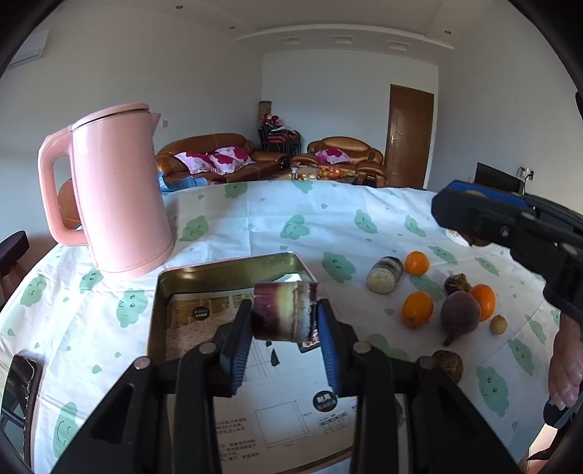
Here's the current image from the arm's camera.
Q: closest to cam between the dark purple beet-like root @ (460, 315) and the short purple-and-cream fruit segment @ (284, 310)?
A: the short purple-and-cream fruit segment
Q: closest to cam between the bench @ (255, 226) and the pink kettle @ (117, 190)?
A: the pink kettle
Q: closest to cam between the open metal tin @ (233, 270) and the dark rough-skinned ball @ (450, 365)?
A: the dark rough-skinned ball
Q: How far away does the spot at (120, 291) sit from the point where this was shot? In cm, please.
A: 22.9 cm
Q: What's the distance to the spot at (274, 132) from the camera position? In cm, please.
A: 375.3 cm
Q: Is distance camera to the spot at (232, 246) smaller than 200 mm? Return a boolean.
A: false
